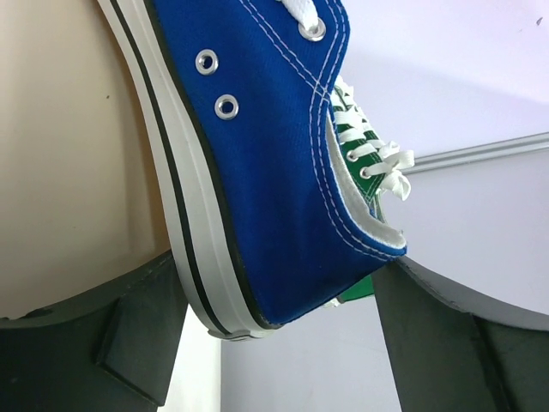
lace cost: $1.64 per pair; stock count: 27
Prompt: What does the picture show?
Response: A gripper's dark jaws are around the heel of a blue canvas shoe with a white sole, with a green shoe with white laces partly visible behind it.

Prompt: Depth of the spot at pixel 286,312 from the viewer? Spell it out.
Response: One hundred fourteen millimetres.

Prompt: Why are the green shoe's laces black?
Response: The green shoe's laces are actually white, not black.

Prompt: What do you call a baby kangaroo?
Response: A joey

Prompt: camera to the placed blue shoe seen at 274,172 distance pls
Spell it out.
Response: One hundred six millimetres.

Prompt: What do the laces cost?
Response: The laces cost $1.64 per pair.

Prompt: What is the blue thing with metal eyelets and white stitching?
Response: It is a canvas shoe.

